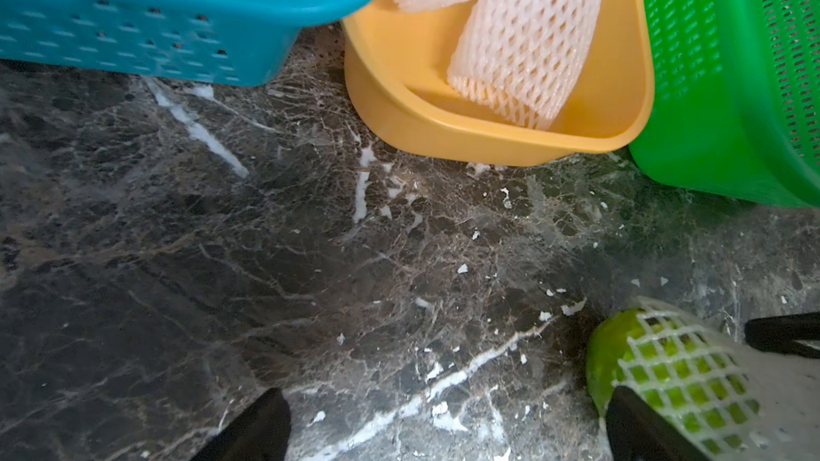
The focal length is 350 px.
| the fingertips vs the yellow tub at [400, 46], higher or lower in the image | lower |
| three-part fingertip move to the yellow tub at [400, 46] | 25 millimeters to the left; 77 millimeters up; 156 millimeters forward |
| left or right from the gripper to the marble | left |
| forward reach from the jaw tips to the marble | 77 millimeters |
